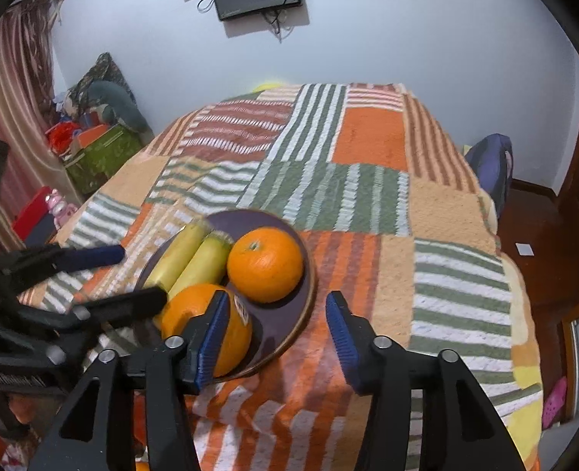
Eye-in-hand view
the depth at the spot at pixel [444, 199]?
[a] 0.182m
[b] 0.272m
[b]
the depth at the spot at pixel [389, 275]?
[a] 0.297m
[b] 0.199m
[b]
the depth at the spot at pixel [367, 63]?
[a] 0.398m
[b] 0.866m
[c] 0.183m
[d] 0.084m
[b]
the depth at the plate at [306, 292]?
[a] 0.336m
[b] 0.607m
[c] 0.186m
[c]
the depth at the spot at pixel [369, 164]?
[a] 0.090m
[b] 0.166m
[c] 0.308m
[c]
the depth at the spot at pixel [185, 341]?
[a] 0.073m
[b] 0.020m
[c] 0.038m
[a]
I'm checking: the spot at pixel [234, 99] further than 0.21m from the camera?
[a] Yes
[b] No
[a]
